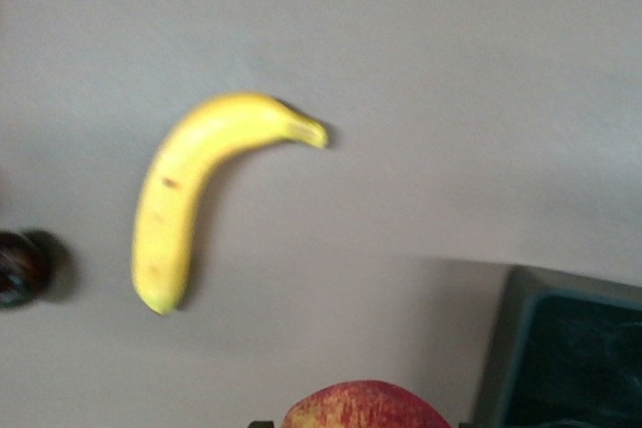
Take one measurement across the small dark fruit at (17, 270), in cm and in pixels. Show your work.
Actual size ≈ 5.2 cm
Edges: (17, 234), (17, 305)
Apparent size = 305 - 234 = 71 px
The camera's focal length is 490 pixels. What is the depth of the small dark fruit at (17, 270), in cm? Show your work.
Distance = focal length · actual size / apparent size = 490 · 5.2 / 71 = 35.9 cm
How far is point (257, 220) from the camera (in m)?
0.379
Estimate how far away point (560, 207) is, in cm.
36.7
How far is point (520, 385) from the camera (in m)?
0.403
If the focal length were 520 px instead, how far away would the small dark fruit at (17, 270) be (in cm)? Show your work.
Distance = focal length · actual size / apparent size = 520 · 5.2 / 71 = 38.1 cm
